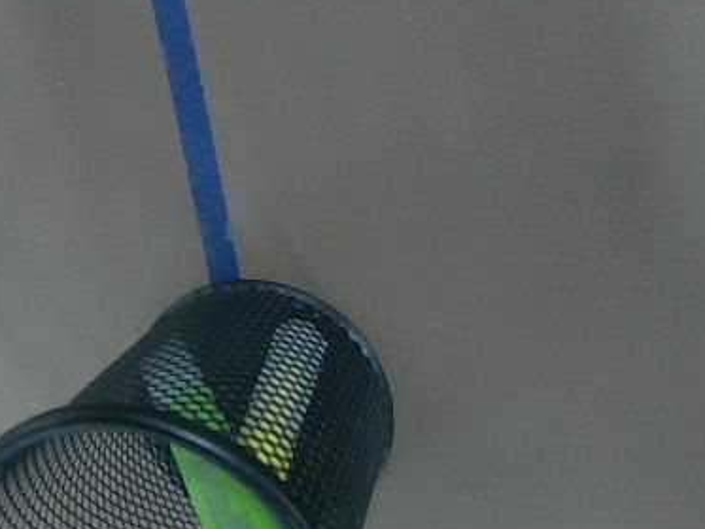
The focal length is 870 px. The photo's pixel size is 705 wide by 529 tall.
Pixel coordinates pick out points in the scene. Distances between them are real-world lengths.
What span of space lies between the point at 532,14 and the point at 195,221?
0.362ft

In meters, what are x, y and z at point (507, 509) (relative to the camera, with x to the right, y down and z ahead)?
(0.045, 0.071, 0.265)

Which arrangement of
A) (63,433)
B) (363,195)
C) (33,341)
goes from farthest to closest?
(33,341) → (363,195) → (63,433)

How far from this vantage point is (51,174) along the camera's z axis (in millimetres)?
261

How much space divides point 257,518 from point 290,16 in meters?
0.132

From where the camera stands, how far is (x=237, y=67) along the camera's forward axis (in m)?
0.242

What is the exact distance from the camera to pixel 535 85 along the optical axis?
230 millimetres

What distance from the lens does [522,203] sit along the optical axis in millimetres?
239

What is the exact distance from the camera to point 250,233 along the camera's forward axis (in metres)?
0.255

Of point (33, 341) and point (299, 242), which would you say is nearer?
point (299, 242)

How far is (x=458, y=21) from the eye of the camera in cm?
22.8

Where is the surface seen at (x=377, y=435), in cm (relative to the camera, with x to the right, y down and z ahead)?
(0.6, 4.7, 24.4)

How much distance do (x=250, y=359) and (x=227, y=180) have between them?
63 mm

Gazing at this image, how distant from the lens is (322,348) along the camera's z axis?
0.777ft

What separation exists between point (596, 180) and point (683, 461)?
8.2 cm

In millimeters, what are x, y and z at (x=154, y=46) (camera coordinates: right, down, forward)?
(-57, -63, 244)

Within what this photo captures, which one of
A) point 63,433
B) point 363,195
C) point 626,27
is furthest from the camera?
point 363,195

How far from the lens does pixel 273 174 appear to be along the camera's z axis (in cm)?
24.9

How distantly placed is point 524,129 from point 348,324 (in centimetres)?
7.4

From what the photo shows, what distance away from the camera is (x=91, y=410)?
0.172m

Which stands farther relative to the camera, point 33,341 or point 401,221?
point 33,341

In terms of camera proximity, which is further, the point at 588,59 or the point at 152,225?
the point at 152,225
